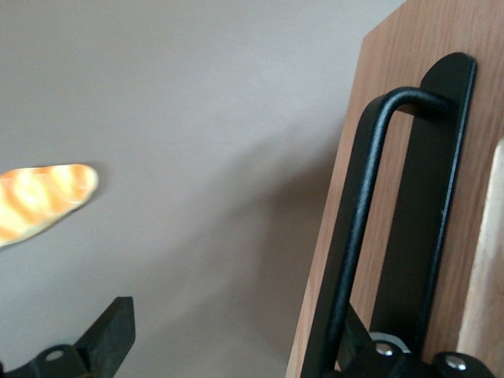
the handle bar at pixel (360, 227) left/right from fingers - Right 2.0 inches
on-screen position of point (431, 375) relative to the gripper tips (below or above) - Below
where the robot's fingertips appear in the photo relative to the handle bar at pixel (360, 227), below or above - Below
